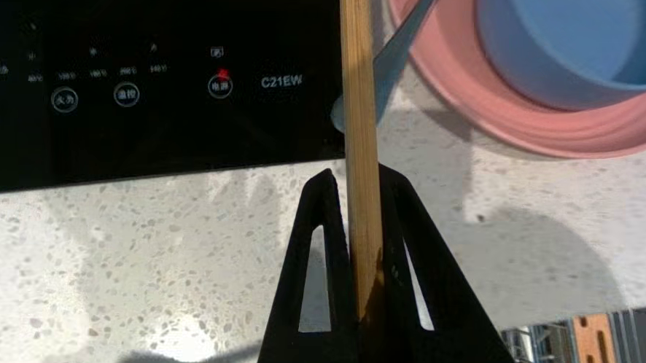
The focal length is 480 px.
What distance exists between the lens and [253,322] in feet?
0.760

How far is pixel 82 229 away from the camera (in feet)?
0.764

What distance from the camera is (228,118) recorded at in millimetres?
241

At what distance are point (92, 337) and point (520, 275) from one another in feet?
0.712

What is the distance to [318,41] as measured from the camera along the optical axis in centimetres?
25.2

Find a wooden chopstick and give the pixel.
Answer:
(361,86)

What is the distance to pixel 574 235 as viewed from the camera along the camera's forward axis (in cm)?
25.1

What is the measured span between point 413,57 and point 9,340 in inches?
9.42

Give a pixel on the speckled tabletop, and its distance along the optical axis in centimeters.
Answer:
(75,270), 22.9 centimeters

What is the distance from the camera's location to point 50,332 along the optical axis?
0.223 m

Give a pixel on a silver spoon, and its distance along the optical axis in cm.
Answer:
[409,28], 23.8 cm

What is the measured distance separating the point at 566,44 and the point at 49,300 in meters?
0.290

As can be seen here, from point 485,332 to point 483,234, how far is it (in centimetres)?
17.6

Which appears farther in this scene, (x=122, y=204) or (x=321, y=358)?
(x=122, y=204)

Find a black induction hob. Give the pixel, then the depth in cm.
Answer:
(75,51), 24.2 cm

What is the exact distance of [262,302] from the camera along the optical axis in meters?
0.234

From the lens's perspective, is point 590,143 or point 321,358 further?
point 590,143

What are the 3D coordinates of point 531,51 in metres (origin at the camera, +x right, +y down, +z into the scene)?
(0.092, -0.057, 0.213)

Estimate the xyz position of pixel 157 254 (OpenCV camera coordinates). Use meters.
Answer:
(-0.083, 0.037, 0.234)

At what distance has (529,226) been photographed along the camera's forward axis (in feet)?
0.821

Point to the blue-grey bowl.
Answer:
(606, 21)

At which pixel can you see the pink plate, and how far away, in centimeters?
(511, 123), 24.4 centimeters

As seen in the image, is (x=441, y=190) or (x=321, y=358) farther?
(x=441, y=190)
